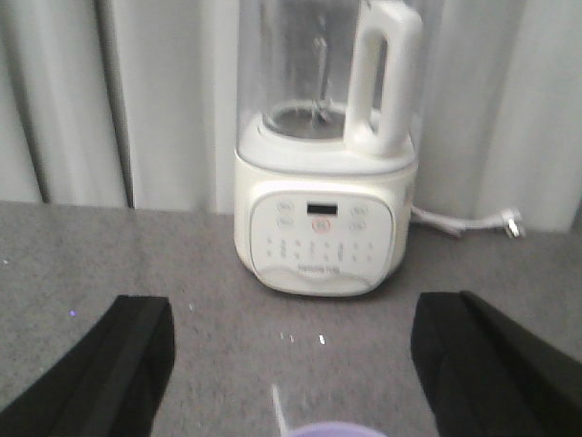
> Work out how far pixel column 360, row 62 is from the camera's viewpoint. Give it in millimetres.
448 millimeters
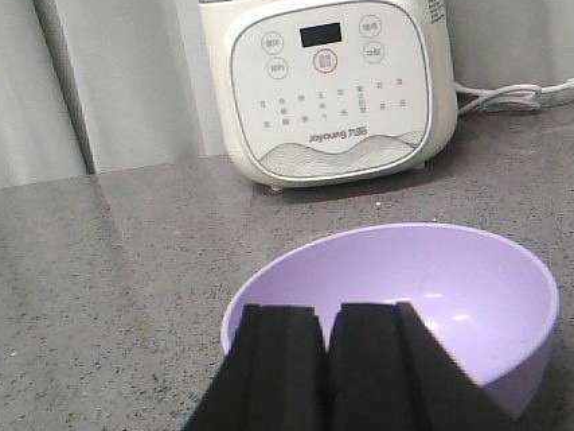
> Work out how far pixel column 192, row 256 is from the camera's viewpoint. Give it in millimetres.
490 millimeters
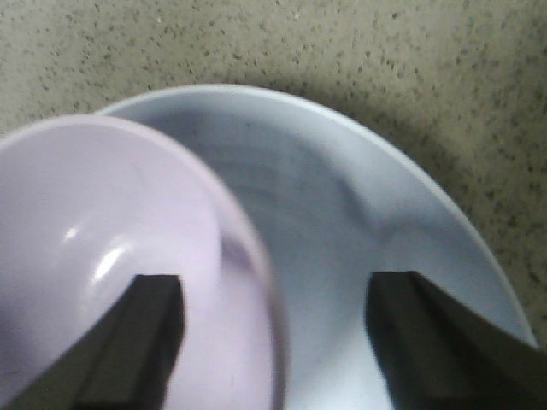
> Work out how far pixel column 226, row 42 is from the camera's viewpoint. Give it in millimetres.
198 millimeters
